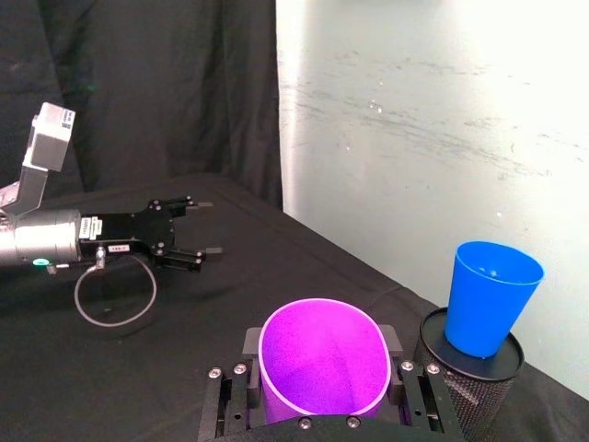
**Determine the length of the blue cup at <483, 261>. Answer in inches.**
approximately 3.7 inches

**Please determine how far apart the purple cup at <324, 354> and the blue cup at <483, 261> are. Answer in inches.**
approximately 8.3 inches

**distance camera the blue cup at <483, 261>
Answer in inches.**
approximately 12.4 inches

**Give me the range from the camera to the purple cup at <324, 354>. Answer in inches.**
approximately 6.6 inches

